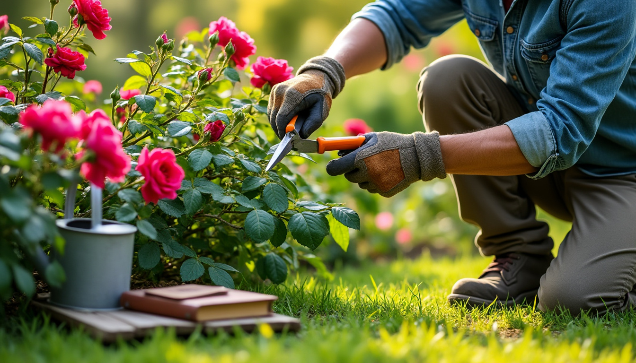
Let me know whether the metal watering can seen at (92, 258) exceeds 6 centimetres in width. Yes.
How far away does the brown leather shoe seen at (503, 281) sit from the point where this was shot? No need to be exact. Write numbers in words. One hundred sixty-nine centimetres.
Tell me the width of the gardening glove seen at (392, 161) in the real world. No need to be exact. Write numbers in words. Eleven centimetres.
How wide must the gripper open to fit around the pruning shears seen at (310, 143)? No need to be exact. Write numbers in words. Seven centimetres.
